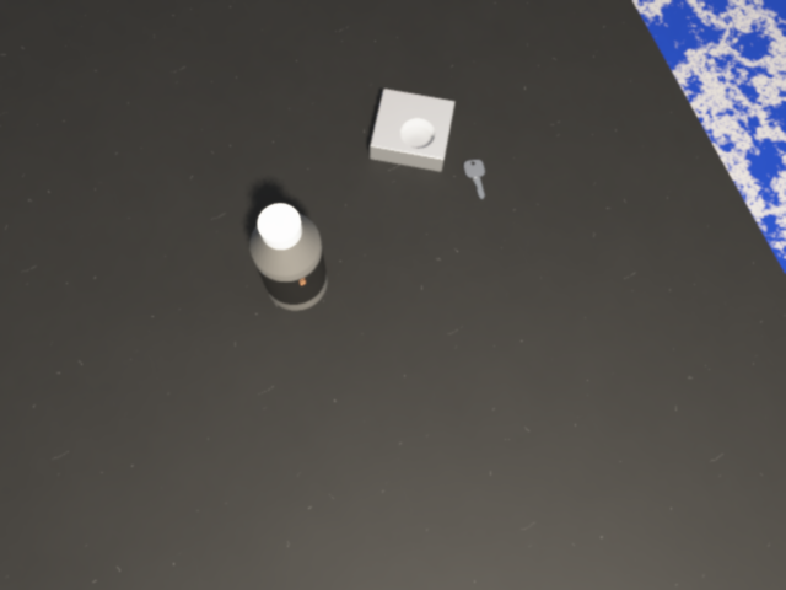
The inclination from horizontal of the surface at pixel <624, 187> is 0 deg.
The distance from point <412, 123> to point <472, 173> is 0.074 metres.
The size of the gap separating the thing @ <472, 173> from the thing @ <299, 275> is 0.160 metres.
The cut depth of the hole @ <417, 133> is 0.012 metres.
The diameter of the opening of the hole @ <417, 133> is 0.032 metres.
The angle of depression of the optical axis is 70 deg.
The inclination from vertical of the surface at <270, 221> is 90 deg.
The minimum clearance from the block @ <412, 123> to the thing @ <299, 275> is 0.114 metres.
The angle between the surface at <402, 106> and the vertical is 90 deg.
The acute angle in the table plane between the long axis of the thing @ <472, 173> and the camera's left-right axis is 79 deg.
